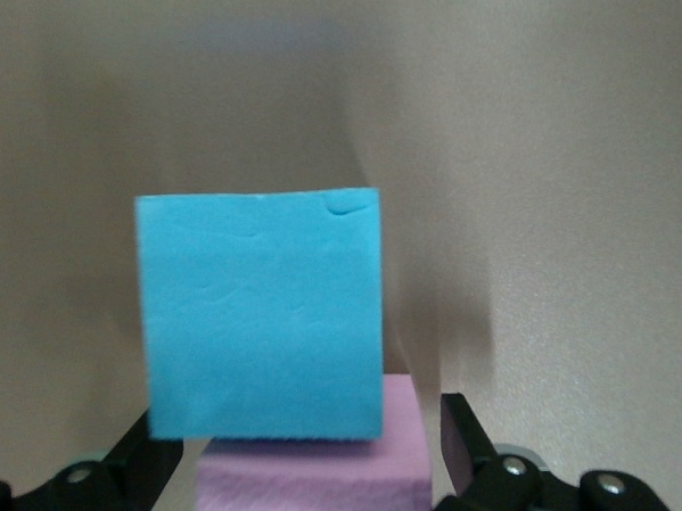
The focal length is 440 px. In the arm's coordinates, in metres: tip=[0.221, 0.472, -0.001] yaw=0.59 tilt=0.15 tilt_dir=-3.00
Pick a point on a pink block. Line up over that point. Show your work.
Pink block: pixel (310, 466)
Where the gripper would land: (311, 399)
Error right in the picture: about 0.010 m
Error up in the picture: about 0.006 m (as if seen from straight overhead; perspective puts the point's pixel below the landing spot)
Picture right, in the arm's axes = (cos(yaw), sin(yaw)) = (cos(0.59), sin(0.59)) = (0.831, 0.556)
Picture up, in the arm's axes = (-sin(yaw), cos(yaw)) = (-0.556, 0.831)
Move = error right * picture right + error up * picture up = 0.010 * (0.831, 0.556) + 0.006 * (-0.556, 0.831) = (0.005, 0.011) m
New position = tip + move = (0.221, 0.472) + (0.005, 0.011) = (0.226, 0.483) m
Length of the move = sqrt(0.005^2 + 0.011^2) = 0.012 m
Lined up already (within 0.02 m)? 0.012 < 0.02, so yes
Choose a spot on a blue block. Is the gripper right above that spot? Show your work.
Blue block: pixel (259, 313)
Where the gripper would land: (311, 399)
Error right in the picture: about -0.001 m
Error up in the picture: about 0.045 m
Picture right, in the arm's axes = (cos(yaw), sin(yaw)) = (cos(0.59), sin(0.59)) = (0.831, 0.556)
Picture up, in the arm's axes = (-sin(yaw), cos(yaw)) = (-0.556, 0.831)
Move = error right * picture right + error up * picture up = -0.001 * (0.831, 0.556) + 0.045 * (-0.556, 0.831) = (-0.026, 0.037) m
New position = tip + move = (0.221, 0.472) + (-0.026, 0.037) = (0.195, 0.509) m
Length of the move = sqrt((-0.026)^2 + 0.037^2) = 0.045 m
Lined up (within 0.02 m)? 0.045 >= 0.02, so no
